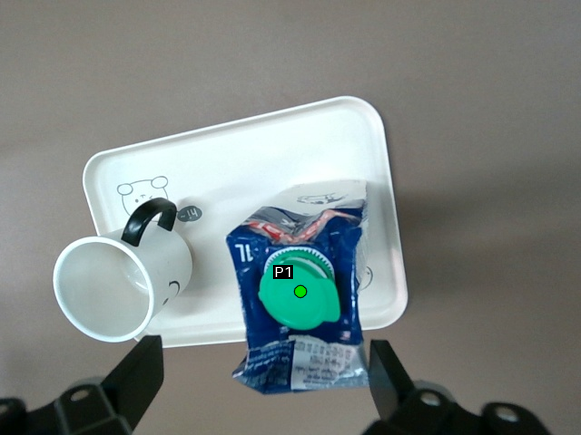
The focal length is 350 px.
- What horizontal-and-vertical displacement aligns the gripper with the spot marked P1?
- right: 0.014 meters and up: 0.031 meters
